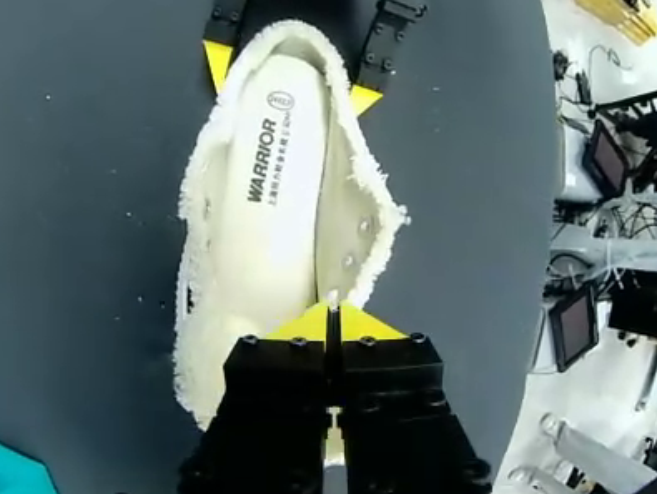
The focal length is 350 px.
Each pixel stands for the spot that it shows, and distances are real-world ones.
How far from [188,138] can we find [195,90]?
1.34 inches

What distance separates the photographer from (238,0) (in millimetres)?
168

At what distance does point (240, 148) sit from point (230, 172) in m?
0.016

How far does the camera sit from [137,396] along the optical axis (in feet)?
0.731

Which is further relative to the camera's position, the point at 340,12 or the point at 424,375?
the point at 340,12

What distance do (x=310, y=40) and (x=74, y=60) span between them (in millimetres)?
180

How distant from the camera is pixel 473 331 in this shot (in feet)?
0.941

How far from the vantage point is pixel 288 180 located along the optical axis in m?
0.213

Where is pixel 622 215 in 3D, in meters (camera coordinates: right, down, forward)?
(1.114, -0.053, 0.992)

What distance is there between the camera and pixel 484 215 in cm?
27.7

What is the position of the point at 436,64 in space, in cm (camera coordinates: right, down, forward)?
(9.0, -14.8, 25.2)

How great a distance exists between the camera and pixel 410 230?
0.853 ft

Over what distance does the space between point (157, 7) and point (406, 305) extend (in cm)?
29.7

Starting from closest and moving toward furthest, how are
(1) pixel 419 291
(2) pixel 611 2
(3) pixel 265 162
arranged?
(3) pixel 265 162 < (1) pixel 419 291 < (2) pixel 611 2

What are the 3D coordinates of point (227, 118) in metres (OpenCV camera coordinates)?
(-0.049, -0.060, 0.155)

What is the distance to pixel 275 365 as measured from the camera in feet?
0.260

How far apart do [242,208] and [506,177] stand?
0.225 m

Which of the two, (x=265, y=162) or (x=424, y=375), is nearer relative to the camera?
(x=424, y=375)

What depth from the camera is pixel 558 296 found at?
96.3 cm

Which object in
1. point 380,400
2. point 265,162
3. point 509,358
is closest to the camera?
point 380,400

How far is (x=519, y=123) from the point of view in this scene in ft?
0.919

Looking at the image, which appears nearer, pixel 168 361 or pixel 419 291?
pixel 168 361

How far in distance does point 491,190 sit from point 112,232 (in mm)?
298
